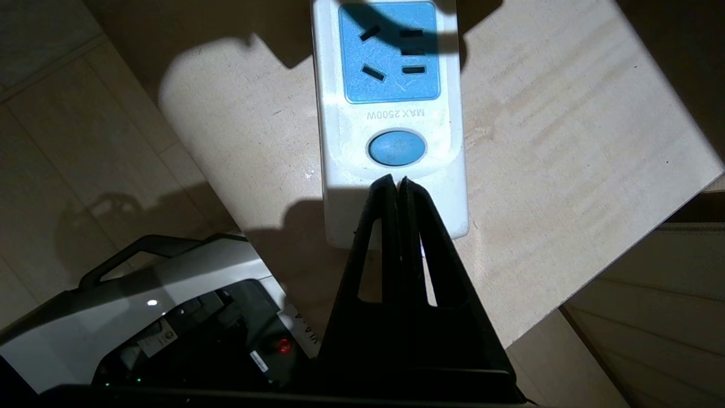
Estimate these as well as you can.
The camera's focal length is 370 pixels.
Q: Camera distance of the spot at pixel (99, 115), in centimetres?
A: About 83.2 centimetres from the camera.
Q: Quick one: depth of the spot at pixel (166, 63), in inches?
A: The camera is 6.3 inches from the spot at pixel (166, 63).
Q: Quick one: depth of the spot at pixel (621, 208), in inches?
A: Approximately 7.1 inches.
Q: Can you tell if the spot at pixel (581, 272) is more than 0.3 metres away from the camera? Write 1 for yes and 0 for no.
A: 0
